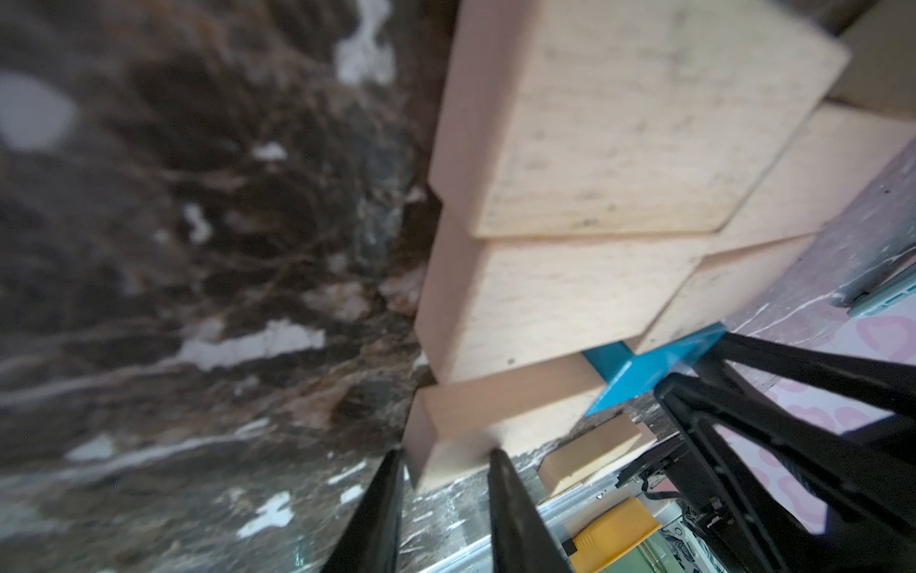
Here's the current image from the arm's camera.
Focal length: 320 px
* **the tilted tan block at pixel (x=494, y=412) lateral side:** right
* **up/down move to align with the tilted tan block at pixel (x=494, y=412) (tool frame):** up by 1 in
